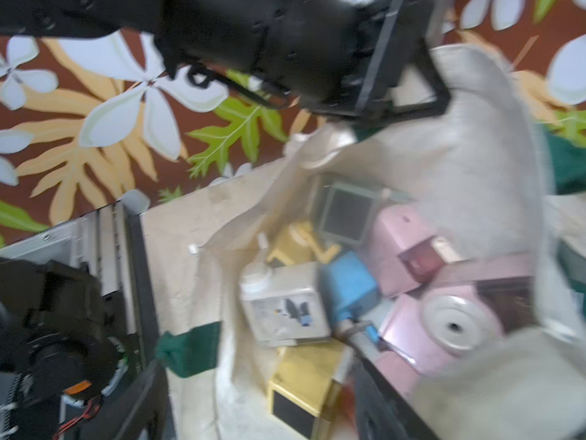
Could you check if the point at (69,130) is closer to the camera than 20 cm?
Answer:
no
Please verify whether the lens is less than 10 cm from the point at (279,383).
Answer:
no
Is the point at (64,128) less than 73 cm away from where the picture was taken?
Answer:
yes
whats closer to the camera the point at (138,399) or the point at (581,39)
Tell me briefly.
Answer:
The point at (138,399), it seems.
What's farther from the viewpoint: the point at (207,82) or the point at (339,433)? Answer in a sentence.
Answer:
The point at (339,433) is the more distant one.
